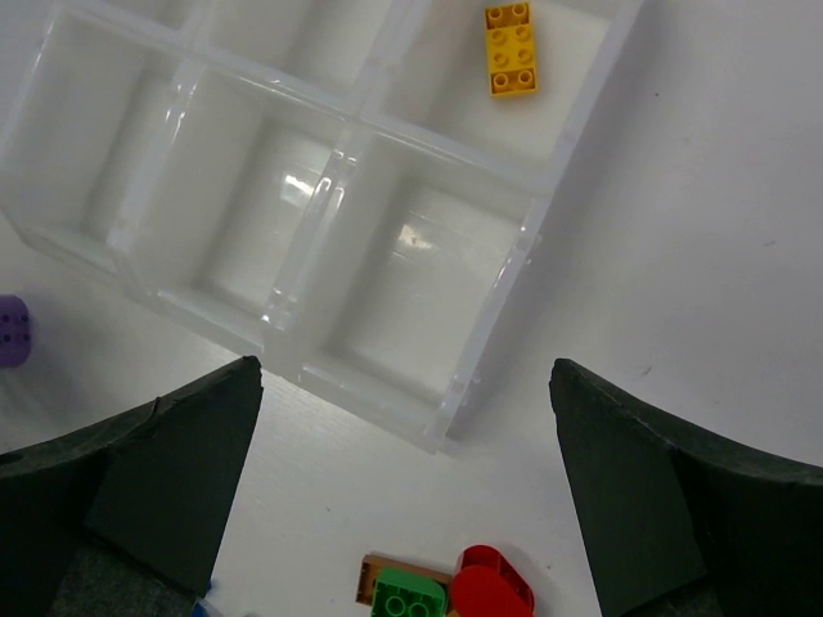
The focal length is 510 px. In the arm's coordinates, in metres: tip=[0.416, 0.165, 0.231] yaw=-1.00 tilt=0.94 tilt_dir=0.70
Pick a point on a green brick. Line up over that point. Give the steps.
Green brick: pixel (404, 594)
Where the gripper would land: (460, 350)
Error right in the image ≈ -0.044 m
Error up in the image ≈ -0.167 m
Image right, in the arm's axes = (cos(yaw), sin(yaw)) = (cos(-1.00), sin(-1.00)) = (0.540, -0.841)
Image up, in the arm's axes = (-sin(yaw), cos(yaw)) = (0.841, 0.540)
Move = error right × image right + error up × image up = -0.044 × (0.540, -0.841) + (-0.167) × (0.841, 0.540) = (-0.164, -0.053) m
Goal = tip + move = (0.416, 0.165) + (-0.164, -0.053) = (0.252, 0.112) m
Distance to move = √((-0.164)² + (-0.053)²) = 0.172 m
Lined up before the move (within 0.02 m)? 0.172 ≥ 0.02, so no
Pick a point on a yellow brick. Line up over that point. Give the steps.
Yellow brick: pixel (509, 37)
Where the gripper would land: (460, 350)
Error right in the image ≈ 0.030 m
Error up in the image ≈ 0.209 m
Image right, in the arm's axes = (cos(yaw), sin(yaw)) = (cos(-1.00), sin(-1.00)) = (0.540, -0.841)
Image up, in the arm's axes = (-sin(yaw), cos(yaw)) = (0.841, 0.540)
Move = error right × image right + error up × image up = 0.030 × (0.540, -0.841) + 0.209 × (0.841, 0.540) = (0.192, 0.088) m
Goal = tip + move = (0.416, 0.165) + (0.192, 0.088) = (0.608, 0.253) m
Distance to move = √(0.192² + 0.088²) = 0.211 m
Lined up before the move (within 0.02 m)? 0.211 ≥ 0.02, so no
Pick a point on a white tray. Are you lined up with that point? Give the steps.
White tray: pixel (298, 176)
Where the gripper would land: (460, 350)
Error right in the image ≈ -0.131 m
Error up in the image ≈ 0.128 m
Image right, in the arm's axes = (cos(yaw), sin(yaw)) = (cos(-1.00), sin(-1.00)) = (0.540, -0.841)
Image up, in the arm's axes = (-sin(yaw), cos(yaw)) = (0.841, 0.540)
Move = error right × image right + error up × image up = -0.131 × (0.540, -0.841) + 0.128 × (0.841, 0.540) = (0.037, 0.179) m
Goal = tip + move = (0.416, 0.165) + (0.037, 0.179) = (0.453, 0.344) m
Distance to move = √(0.037² + 0.179²) = 0.183 m
Lined up (within 0.02 m)? 0.183 ≥ 0.02, so no
